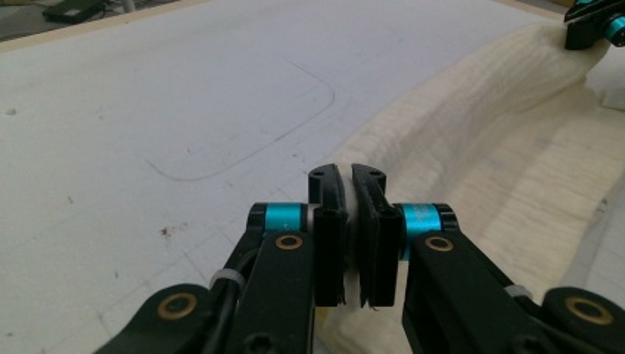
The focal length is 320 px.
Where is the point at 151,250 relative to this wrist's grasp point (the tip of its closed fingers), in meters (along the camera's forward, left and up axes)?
(0.036, 0.085, -0.028)

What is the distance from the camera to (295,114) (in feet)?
0.75

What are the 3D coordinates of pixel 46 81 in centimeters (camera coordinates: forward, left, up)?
(23.7, 19.8, 7.0)

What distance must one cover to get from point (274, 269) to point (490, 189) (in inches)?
6.56

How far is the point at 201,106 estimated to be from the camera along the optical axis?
8.93 inches

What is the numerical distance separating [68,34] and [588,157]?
1.422ft

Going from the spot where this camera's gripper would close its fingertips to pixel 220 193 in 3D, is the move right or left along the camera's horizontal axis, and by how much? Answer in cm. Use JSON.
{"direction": "left", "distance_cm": 6.0}

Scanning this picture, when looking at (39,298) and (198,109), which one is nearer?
(39,298)

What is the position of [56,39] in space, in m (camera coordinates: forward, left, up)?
(0.283, 0.228, 0.122)

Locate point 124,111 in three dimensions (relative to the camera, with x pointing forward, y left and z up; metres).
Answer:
(0.218, 0.128, 0.044)

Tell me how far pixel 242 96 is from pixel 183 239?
0.12 metres

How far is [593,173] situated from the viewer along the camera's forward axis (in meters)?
0.20

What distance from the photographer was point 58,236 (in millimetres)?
150

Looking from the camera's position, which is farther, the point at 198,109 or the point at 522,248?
the point at 198,109

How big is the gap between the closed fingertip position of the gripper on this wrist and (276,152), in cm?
9.5

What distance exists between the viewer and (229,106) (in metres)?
0.23

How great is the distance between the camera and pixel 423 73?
28.2 centimetres

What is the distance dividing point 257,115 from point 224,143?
1.39 inches

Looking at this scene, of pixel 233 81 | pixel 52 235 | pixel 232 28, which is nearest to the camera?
pixel 52 235

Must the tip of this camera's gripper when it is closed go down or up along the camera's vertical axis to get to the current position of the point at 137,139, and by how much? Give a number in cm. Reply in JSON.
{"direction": "up", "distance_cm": 3.0}

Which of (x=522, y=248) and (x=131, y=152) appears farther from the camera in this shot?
(x=131, y=152)

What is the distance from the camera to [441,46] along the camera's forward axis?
324 millimetres

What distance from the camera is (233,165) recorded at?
18.9cm

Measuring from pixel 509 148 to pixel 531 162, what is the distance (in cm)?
1.6

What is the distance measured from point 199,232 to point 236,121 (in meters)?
0.09

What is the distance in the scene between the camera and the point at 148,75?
0.25m

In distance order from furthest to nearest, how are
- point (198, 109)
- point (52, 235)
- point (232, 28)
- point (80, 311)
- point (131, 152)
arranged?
point (232, 28) > point (198, 109) > point (131, 152) > point (52, 235) > point (80, 311)
